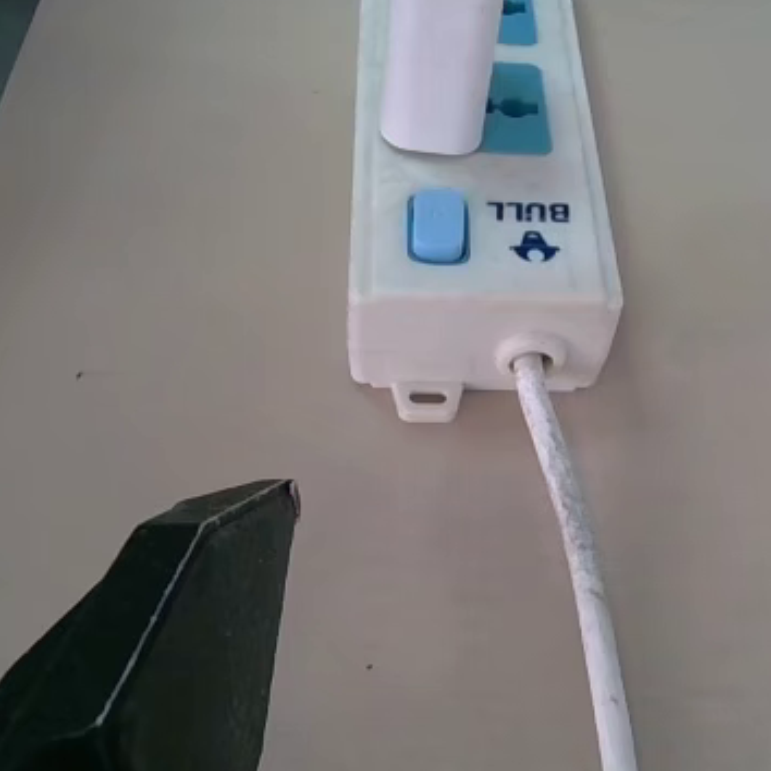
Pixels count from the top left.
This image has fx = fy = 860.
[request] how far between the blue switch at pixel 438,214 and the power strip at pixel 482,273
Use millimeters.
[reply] 16
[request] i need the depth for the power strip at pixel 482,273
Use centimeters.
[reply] 18.7
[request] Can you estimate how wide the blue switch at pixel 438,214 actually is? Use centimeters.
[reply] 1.3
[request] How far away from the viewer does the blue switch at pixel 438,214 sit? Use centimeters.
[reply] 18.8
